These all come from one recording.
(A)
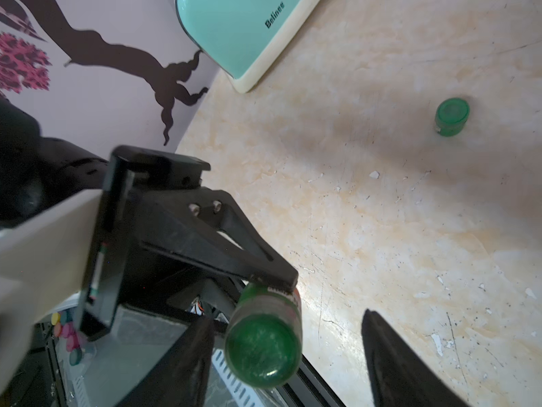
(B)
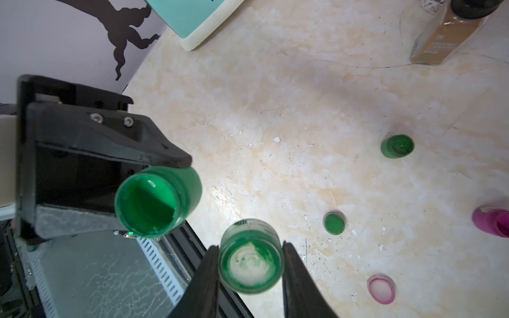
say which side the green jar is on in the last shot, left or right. left
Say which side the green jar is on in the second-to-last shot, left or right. right
